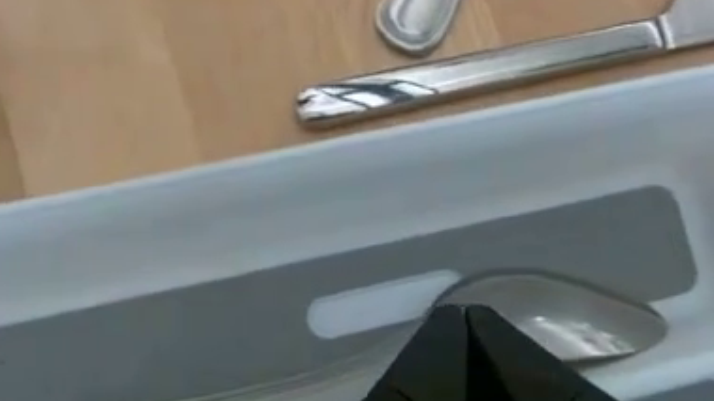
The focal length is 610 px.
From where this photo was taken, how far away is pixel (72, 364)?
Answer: 155 mm
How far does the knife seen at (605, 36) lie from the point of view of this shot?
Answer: 183 mm
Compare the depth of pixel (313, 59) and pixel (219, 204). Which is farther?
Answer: Pixel (313, 59)
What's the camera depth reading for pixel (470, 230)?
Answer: 165 mm
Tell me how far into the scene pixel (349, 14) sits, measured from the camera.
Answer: 183 mm
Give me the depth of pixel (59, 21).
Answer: 178 mm
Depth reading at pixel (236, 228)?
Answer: 152 mm
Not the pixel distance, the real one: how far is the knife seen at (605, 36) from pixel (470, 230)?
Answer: 76 mm
